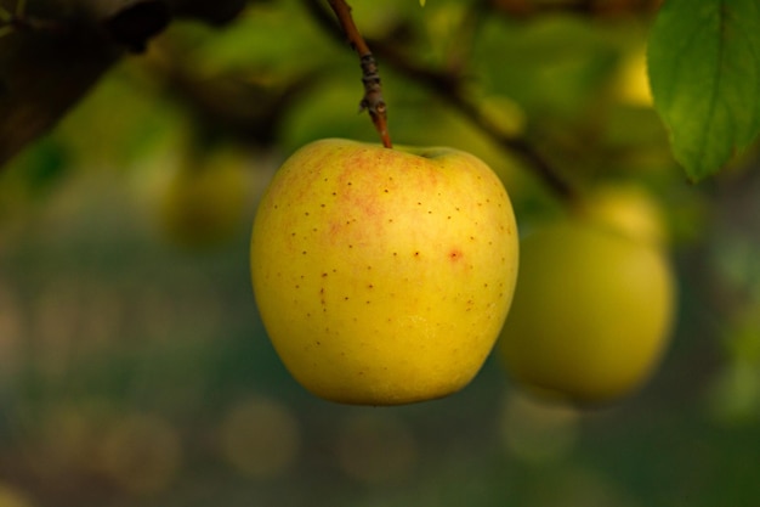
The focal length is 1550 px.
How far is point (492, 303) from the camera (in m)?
0.433
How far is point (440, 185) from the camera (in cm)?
42.1
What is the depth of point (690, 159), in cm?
42.3
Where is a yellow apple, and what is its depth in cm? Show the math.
Pixel: (384, 270)
Opposite edges: (347, 141), (420, 399)
Apparent span = √((420 − 347)² + (399 − 141)²) = 268 px
Physical span ≈ 7.3 cm
Depth = focal length × physical span ÷ apparent span = 1550 × 7.3 ÷ 268 = 42.2 cm
